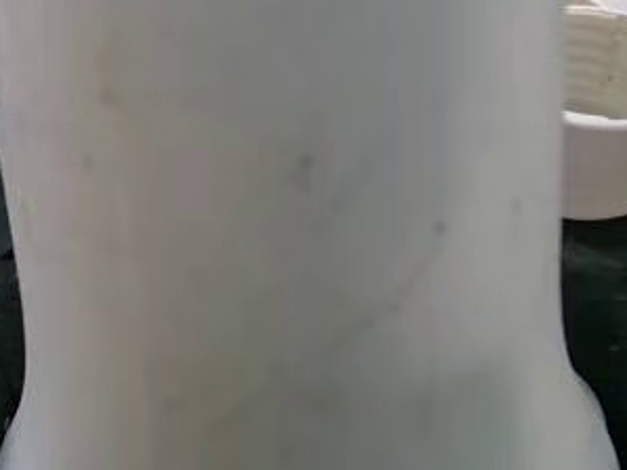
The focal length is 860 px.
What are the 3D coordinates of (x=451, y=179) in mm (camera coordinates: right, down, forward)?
(9, -4, 59)

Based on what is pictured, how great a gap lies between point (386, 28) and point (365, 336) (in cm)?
2.0

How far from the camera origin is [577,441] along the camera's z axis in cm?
6.5

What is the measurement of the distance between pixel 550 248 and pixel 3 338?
0.146 ft

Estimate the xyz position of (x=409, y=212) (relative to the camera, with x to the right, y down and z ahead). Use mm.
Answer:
(6, -1, 58)

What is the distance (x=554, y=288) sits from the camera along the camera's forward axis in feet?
0.212

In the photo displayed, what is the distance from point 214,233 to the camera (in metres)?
0.057

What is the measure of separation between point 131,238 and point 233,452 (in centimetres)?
1.6

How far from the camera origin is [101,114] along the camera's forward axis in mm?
58

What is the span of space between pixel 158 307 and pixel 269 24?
0.020 m

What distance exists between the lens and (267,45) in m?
0.056

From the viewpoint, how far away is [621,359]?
0.072m

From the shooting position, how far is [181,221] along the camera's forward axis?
0.057 meters

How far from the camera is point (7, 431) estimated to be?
6.7 centimetres
